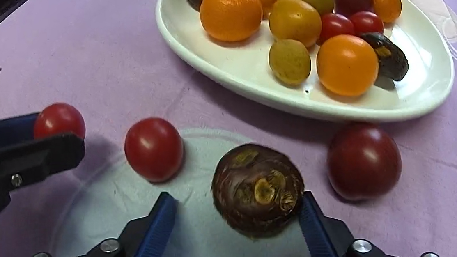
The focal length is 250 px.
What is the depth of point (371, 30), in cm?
16.7
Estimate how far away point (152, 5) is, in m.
0.23
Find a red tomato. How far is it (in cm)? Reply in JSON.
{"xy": [152, 144], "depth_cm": 11.6}
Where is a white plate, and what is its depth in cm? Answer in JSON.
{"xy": [241, 68], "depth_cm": 16.6}
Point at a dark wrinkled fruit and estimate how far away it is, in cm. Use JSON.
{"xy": [257, 187], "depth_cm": 10.8}
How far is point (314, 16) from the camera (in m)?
0.15
